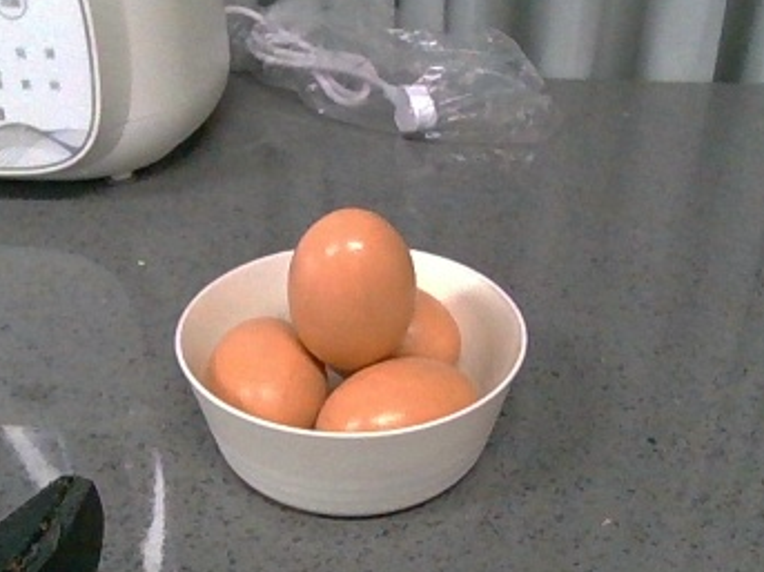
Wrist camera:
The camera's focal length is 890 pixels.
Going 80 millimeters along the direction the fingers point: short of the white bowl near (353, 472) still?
Yes

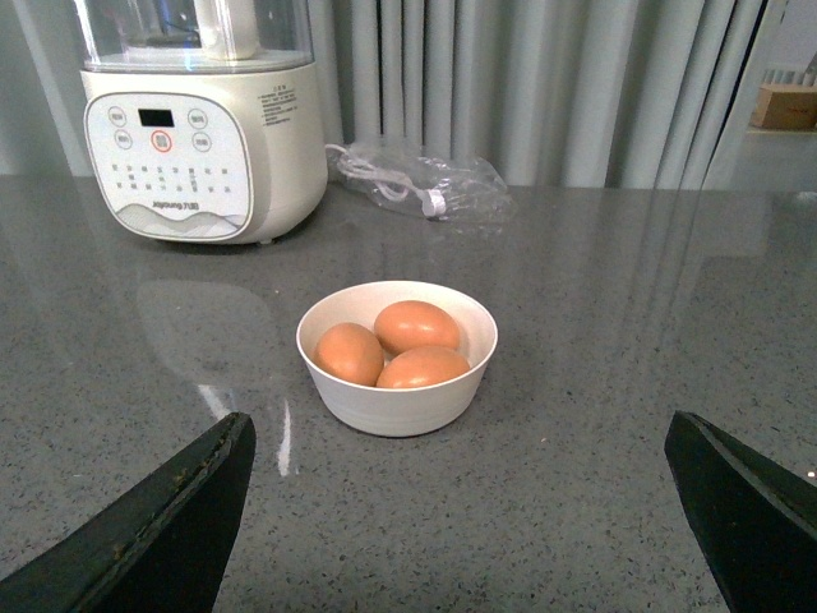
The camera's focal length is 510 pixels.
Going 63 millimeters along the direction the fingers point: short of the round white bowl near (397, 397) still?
Yes

